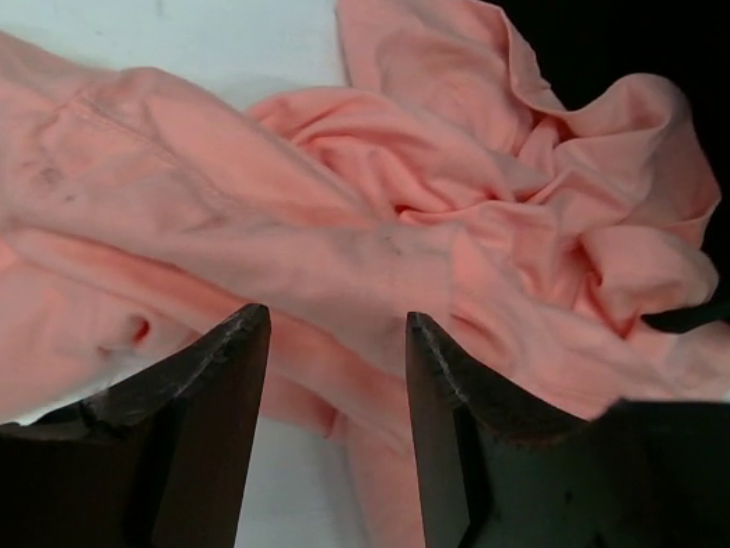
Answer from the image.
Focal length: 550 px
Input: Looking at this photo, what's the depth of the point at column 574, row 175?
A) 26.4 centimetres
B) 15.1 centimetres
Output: A)
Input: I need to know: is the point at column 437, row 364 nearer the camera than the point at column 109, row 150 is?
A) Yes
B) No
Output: A)
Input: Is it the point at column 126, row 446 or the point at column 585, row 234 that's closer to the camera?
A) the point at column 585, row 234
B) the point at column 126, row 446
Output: B)
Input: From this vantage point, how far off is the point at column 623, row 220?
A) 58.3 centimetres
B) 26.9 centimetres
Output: B)
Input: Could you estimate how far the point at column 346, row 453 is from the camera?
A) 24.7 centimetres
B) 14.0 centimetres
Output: A)
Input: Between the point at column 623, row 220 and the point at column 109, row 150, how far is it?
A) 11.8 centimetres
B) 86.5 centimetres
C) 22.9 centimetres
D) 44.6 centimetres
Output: C)
